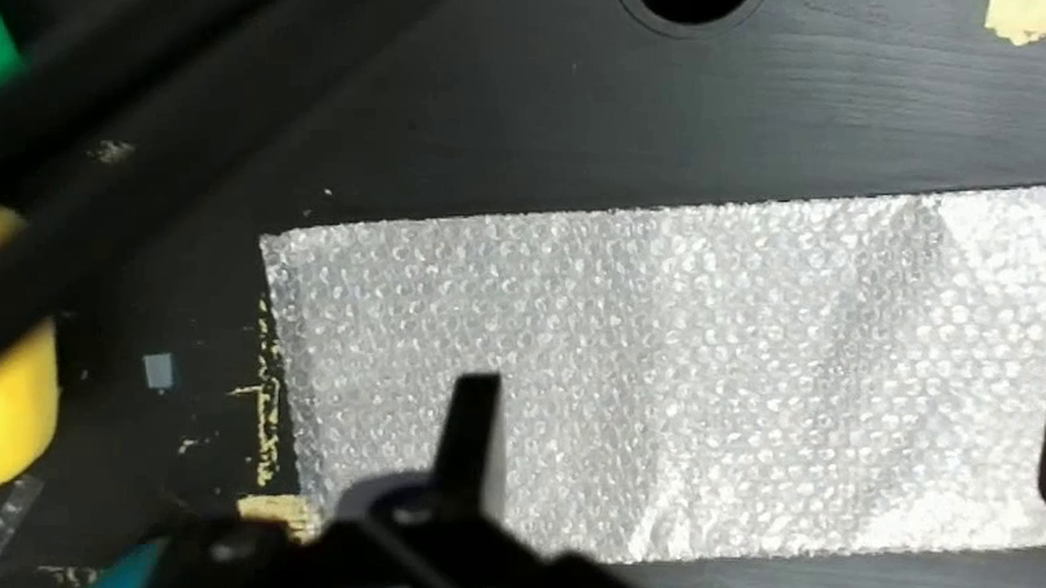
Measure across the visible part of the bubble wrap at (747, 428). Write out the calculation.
Physical size ≈ 21.4 cm
Edge pixels: (734, 204), (755, 555)
Apparent size = √((755 - 734)² + (555 - 204)²) = 352 px
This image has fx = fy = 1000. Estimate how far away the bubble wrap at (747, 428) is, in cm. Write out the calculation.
Distance from the camera = focal length × physical size / apparent size = 1000 × 21.4 / 352 = 60.8 cm
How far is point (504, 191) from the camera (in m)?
0.549
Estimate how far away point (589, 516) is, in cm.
59.5
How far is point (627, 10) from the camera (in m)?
0.525
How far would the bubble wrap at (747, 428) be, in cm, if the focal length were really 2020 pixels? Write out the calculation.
Distance from the camera = focal length × physical size / apparent size = 2020 × 21.4 / 352 = 122.8 cm
